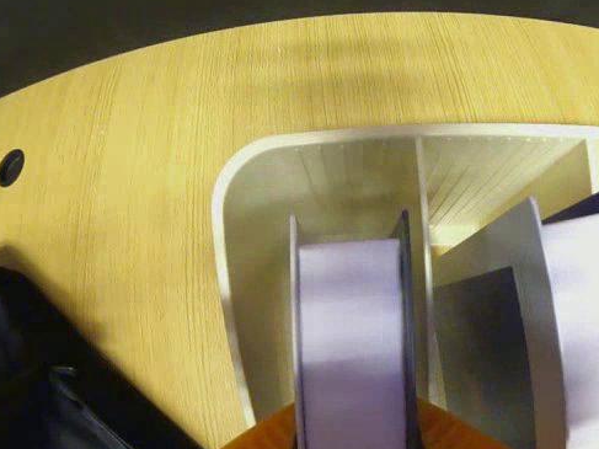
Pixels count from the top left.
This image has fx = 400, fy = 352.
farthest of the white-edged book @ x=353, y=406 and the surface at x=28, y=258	The surface at x=28, y=258
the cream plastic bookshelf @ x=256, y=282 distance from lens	19.6 cm
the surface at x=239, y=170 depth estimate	15.5 cm
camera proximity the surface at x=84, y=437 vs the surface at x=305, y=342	The surface at x=305, y=342
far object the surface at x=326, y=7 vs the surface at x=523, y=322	The surface at x=326, y=7
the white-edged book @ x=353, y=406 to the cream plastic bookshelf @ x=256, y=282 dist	9.9 cm
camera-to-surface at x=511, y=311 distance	12.7 cm
